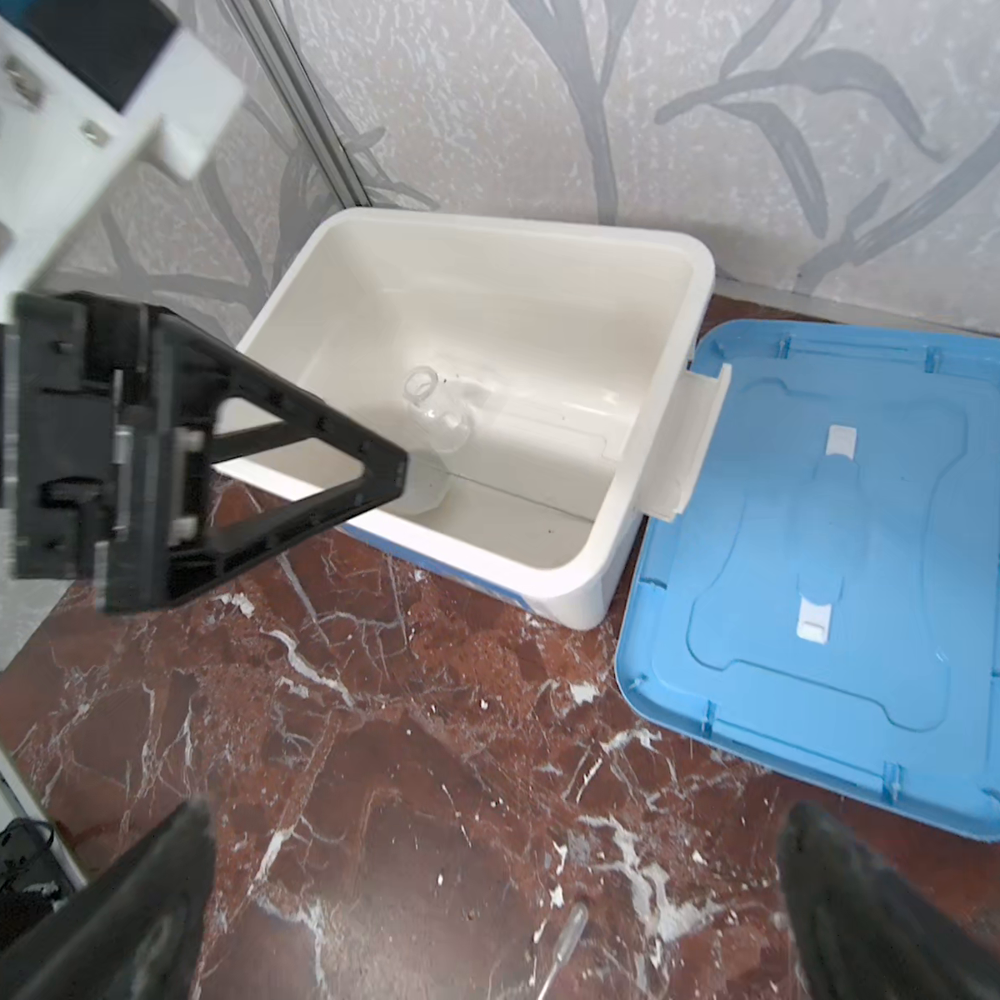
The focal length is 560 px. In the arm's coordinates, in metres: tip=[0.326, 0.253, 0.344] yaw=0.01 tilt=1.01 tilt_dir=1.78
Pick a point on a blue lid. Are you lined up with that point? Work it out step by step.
Blue lid: pixel (839, 630)
Going straight down, the gripper lands at: (634, 835)
Gap right in the image ≈ 0.154 m
Gap up in the image ≈ 0.113 m
Image right, in the arm's axes = (cos(yaw), sin(yaw)) = (cos(0.01), sin(0.01)) = (1.000, 0.010)
Image up, in the arm's axes = (-sin(yaw), cos(yaw)) = (-0.010, 1.000)
Move = gap right × image right + gap up × image up = 0.154 × (1.000, 0.010) + 0.113 × (-0.010, 1.000) = (0.153, 0.115) m
Goal = tip + move = (0.326, 0.253) + (0.153, 0.115) = (0.479, 0.368) m
Distance to move = √(0.153² + 0.115²) = 0.191 m
Lined up (within 0.02 m)? 0.191 ≥ 0.02, so no
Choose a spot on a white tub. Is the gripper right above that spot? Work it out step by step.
White tub: pixel (550, 314)
Going straight down, the gripper lands at: (634, 835)
Gap right in the image ≈ -0.012 m
Gap up in the image ≈ 0.339 m
Image right, in the arm's axes = (cos(yaw), sin(yaw)) = (cos(0.01), sin(0.01)) = (1.000, 0.010)
Image up, in the arm's axes = (-sin(yaw), cos(yaw)) = (-0.010, 1.000)
Move = gap right × image right + gap up × image up = -0.012 × (1.000, 0.010) + 0.339 × (-0.010, 1.000) = (-0.015, 0.339) m
Goal = tip + move = (0.326, 0.253) + (-0.015, 0.339) = (0.311, 0.592) m
Distance to move = √((-0.015)² + 0.339²) = 0.339 m
Lined up (within 0.02 m)? 0.339 ≥ 0.02, so no
